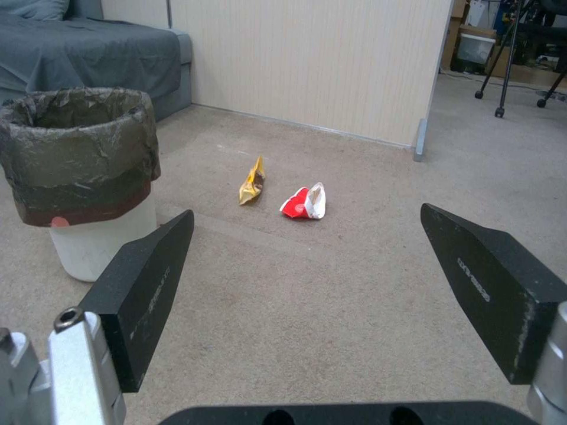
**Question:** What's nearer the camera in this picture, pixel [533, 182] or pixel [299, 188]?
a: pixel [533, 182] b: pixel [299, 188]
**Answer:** b: pixel [299, 188]

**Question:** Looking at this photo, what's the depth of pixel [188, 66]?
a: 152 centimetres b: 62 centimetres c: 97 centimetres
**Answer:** a: 152 centimetres

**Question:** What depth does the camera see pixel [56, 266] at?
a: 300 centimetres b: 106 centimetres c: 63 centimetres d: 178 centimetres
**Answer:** c: 63 centimetres

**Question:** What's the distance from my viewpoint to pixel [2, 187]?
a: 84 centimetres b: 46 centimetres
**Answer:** a: 84 centimetres

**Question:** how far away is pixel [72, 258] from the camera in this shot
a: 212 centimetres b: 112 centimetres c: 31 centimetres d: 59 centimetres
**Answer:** d: 59 centimetres

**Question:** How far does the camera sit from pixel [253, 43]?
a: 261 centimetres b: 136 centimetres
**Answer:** b: 136 centimetres

